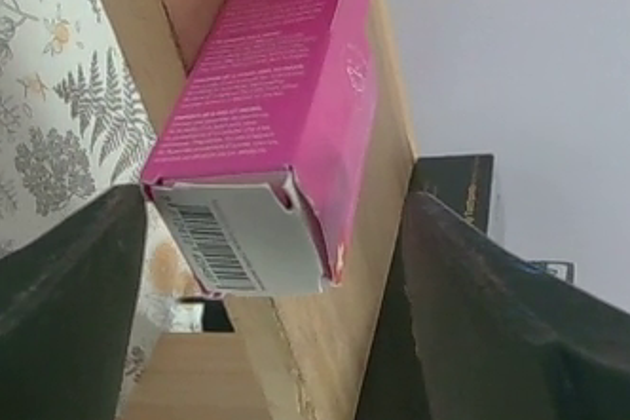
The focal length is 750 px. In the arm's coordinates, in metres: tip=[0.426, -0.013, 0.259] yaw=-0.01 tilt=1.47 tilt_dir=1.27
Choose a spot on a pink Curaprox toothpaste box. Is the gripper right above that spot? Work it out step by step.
Pink Curaprox toothpaste box: at (251, 175)
Where the gripper would land: (270, 207)
Offset right in the picture: about -0.018 m
Offset up in the picture: about 0.001 m
Picture right, in the arm's axes = (cos(yaw), sin(yaw)) = (cos(-0.01), sin(-0.01)) = (1.000, -0.010)
Picture up, in the arm's axes = (-sin(yaw), cos(yaw)) = (0.010, 1.000)
Move = offset right * picture right + offset up * picture up = -0.018 * (1.000, -0.010) + 0.001 * (0.010, 1.000) = (-0.018, 0.001) m
Goal = tip + move = (0.426, -0.013) + (-0.018, 0.001) = (0.408, -0.012) m
Distance to move = sqrt((-0.018)^2 + 0.001^2) = 0.018 m
Lined up (within 0.02 m)? 0.018 < 0.02, so yes
